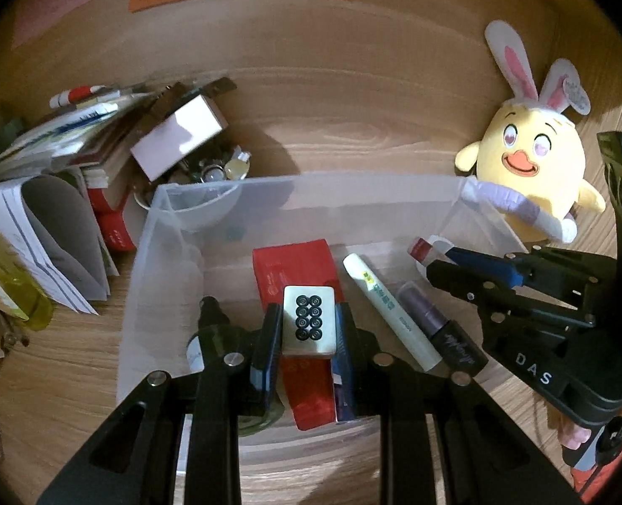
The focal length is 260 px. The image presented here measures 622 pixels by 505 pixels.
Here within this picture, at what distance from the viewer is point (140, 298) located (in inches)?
3.83

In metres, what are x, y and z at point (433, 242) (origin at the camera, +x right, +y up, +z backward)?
(0.106, 0.009, -0.205)

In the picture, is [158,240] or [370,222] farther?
[370,222]

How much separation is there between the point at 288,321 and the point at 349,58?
9.28 inches

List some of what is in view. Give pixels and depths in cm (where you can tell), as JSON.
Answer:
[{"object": "clear plastic bin", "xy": [310, 185]}, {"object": "mahjong tile", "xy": [308, 325], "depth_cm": 11.2}, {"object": "red carton", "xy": [296, 268], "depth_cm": 17.2}]

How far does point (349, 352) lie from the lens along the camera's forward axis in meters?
0.08

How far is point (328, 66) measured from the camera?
0.20m

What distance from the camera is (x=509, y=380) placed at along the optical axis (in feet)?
0.48

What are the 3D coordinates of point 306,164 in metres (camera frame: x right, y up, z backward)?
(-0.005, 0.100, -0.279)

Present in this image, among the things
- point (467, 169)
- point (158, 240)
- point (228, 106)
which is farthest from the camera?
point (467, 169)

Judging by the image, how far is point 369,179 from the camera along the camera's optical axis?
0.578 ft

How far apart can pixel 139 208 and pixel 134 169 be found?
36 millimetres

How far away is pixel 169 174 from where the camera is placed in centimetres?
17.6

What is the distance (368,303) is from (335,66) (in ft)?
0.71

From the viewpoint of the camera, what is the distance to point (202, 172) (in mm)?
186

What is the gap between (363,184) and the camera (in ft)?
0.58

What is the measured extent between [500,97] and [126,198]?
0.45 meters

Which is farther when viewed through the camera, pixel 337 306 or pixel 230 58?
pixel 230 58
